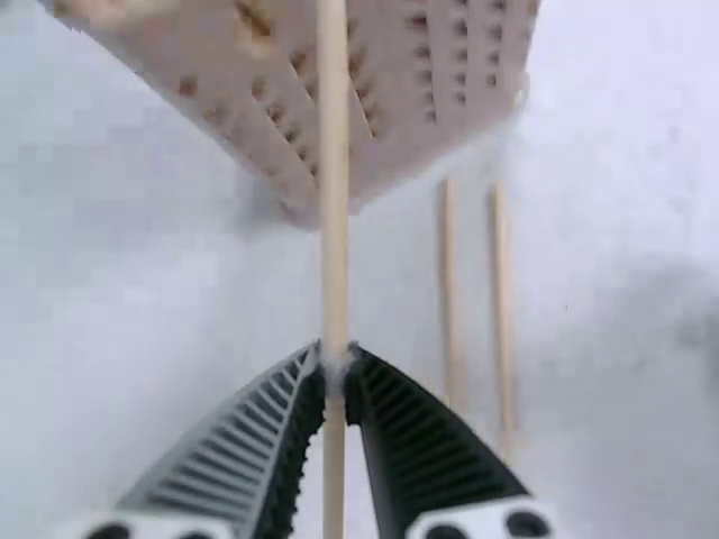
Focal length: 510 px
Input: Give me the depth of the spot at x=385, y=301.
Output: 24 centimetres
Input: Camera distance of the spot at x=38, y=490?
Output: 28 centimetres
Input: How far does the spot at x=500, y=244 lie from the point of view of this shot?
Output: 24 centimetres
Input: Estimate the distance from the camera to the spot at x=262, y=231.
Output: 26 centimetres
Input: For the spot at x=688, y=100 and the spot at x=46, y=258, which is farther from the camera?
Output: The spot at x=46, y=258
